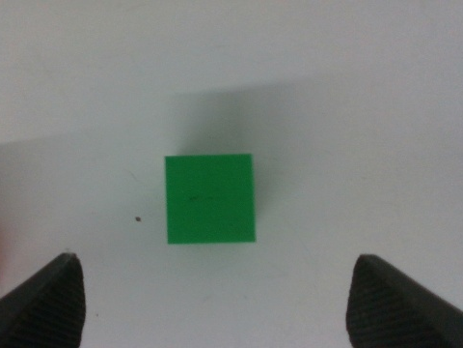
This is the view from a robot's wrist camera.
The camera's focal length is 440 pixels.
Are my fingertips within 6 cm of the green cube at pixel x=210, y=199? no
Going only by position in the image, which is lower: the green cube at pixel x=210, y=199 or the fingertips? the fingertips
